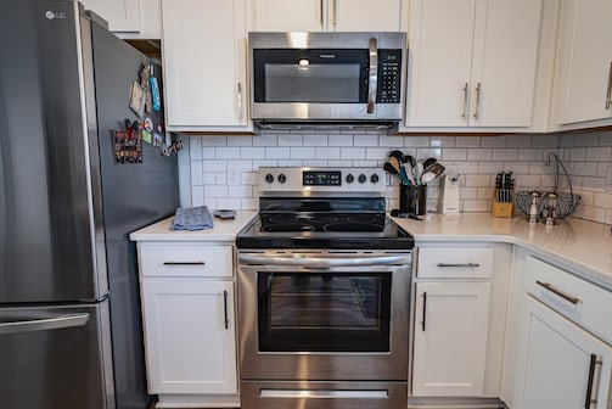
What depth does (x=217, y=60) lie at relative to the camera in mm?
1719

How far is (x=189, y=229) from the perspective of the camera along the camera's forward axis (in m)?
1.58

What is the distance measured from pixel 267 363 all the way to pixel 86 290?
813 mm

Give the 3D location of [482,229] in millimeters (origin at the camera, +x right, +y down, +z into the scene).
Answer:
(868, 122, 1616)

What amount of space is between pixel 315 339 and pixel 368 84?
49.2 inches

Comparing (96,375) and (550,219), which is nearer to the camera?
(96,375)

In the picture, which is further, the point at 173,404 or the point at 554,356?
the point at 173,404

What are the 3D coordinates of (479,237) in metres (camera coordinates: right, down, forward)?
(0.79, 0.15, 1.50)

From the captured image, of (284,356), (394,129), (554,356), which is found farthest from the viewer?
(394,129)

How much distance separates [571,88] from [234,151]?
5.99 ft

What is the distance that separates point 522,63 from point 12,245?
2396 millimetres

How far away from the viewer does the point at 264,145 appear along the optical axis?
2084mm

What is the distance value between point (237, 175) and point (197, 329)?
3.08 feet

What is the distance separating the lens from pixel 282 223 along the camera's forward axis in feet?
5.79

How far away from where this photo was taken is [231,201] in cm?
214

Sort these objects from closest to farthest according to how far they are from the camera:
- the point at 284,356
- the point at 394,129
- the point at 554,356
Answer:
the point at 554,356
the point at 284,356
the point at 394,129

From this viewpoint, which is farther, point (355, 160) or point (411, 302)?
point (355, 160)

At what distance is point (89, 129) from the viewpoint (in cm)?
123

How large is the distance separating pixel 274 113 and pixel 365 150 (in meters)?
0.66

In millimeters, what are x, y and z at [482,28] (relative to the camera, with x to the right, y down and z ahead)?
(895, -891, 1656)

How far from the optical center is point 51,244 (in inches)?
49.0

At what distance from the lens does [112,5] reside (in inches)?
66.0

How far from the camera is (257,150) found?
2.09 meters
